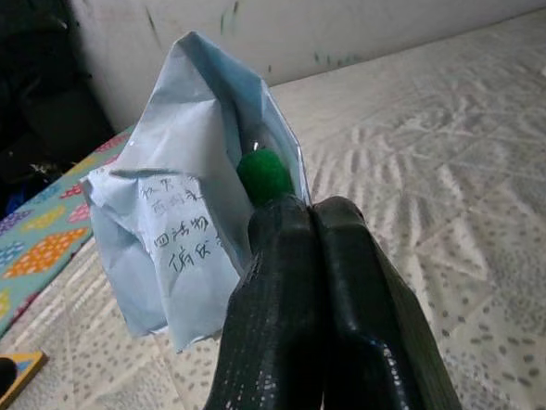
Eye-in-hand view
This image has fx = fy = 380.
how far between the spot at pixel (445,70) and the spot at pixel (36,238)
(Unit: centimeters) About 104.1 centimeters, straight-line.
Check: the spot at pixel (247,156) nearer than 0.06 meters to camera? No.
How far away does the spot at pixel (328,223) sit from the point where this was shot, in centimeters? Looks like 8.6 centimeters.
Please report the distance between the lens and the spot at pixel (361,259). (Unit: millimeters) About 69 millimeters.
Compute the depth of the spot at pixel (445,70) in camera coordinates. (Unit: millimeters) Roughly 926 millimeters.
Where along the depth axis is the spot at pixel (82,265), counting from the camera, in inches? About 26.6 inches.
